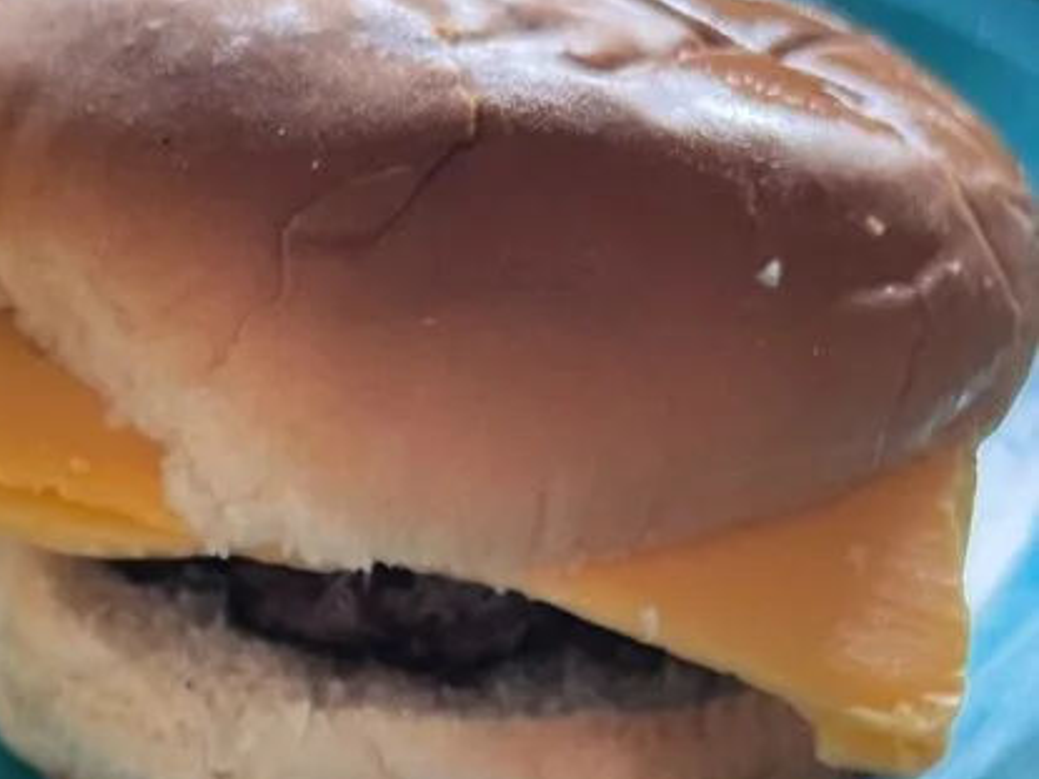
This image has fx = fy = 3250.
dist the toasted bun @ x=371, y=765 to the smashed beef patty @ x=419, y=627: 0.014 m
